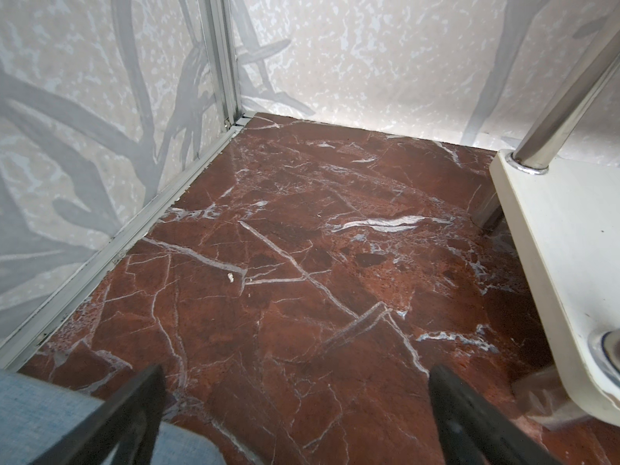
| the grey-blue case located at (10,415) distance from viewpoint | 11.6 cm. |
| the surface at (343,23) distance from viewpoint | 35.7 cm. |
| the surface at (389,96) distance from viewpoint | 40.0 cm. |
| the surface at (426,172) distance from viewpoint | 33.2 cm. |
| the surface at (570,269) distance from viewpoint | 15.2 cm. |
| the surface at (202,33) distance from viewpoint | 37.3 cm. |
